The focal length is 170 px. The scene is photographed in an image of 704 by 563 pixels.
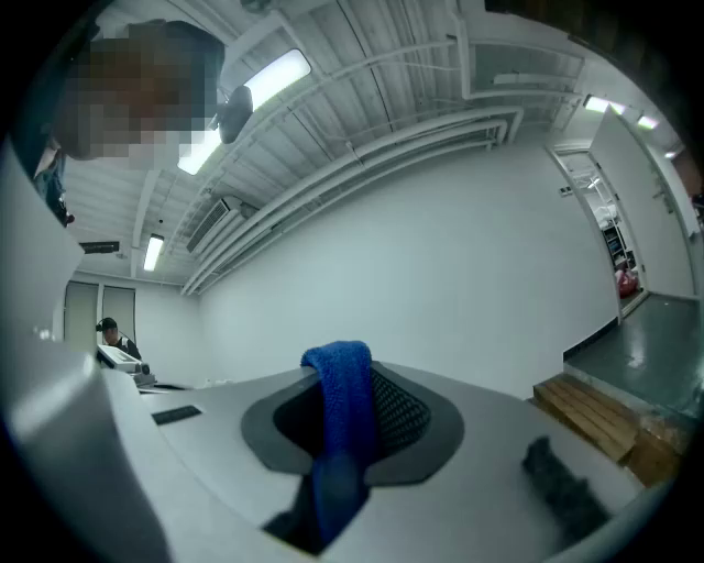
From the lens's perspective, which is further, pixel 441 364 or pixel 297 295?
pixel 297 295

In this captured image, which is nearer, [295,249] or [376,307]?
[376,307]

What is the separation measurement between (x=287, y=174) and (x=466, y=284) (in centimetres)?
208.6

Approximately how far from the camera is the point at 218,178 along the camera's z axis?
1.30 m

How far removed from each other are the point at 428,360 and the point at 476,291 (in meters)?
0.69

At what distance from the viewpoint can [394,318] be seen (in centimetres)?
141.1

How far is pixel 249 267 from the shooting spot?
2.36 m

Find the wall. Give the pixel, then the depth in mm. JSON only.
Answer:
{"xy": [440, 253], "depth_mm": 1309}

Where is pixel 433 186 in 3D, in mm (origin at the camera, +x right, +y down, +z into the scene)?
(762, -922, 1374)

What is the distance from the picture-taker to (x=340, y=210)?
1768 mm

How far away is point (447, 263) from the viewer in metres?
1.28

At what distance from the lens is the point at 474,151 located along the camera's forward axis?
121.5cm

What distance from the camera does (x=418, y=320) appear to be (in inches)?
52.22

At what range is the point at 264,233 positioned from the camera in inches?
82.59

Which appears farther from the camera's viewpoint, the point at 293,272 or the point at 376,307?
the point at 293,272

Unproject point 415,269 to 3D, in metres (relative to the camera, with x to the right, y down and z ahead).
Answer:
(0.526, -0.110, 1.383)

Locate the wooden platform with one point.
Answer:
(583, 412)

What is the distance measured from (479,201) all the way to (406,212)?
680 mm

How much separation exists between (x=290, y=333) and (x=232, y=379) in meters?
1.96
